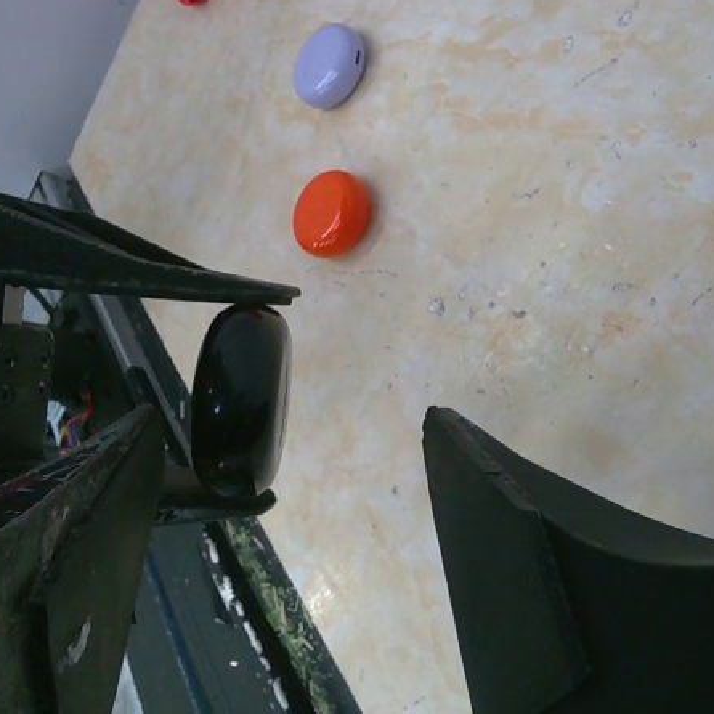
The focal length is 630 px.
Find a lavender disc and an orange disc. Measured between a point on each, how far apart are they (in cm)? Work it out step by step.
Lavender disc: at (329, 64), depth ≈ 36.0 cm
Orange disc: at (332, 212), depth ≈ 33.5 cm
Difference across the image ≈ 9.0 cm
Depth difference = 36.0 - 33.5 = 2.5 cm
Straight-line distance = √(difference across the image² + depth difference²) = √(9.0² + 2.5²) = 9.3 cm
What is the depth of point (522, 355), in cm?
26.5
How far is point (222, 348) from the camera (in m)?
0.143
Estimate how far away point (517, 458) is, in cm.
10.9
